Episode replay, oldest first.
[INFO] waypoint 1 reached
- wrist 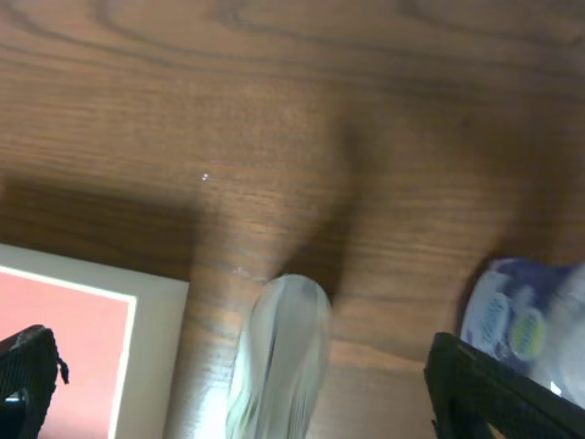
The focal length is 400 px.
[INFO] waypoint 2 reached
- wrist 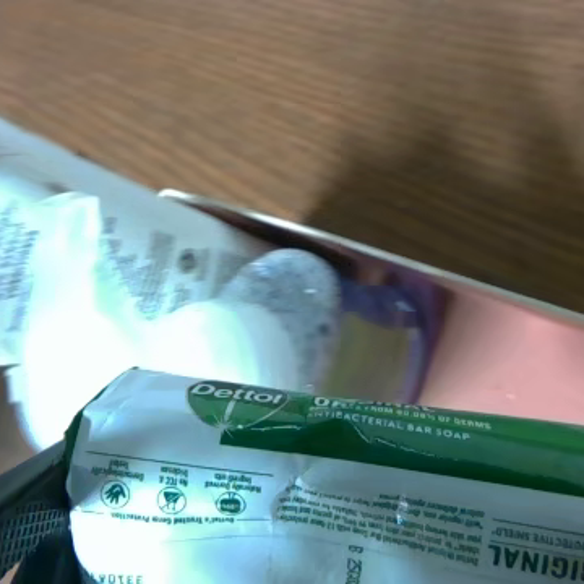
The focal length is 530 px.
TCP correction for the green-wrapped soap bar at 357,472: Right: 0.3 cm and up: 1.7 cm
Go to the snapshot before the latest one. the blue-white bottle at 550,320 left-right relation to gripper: Right
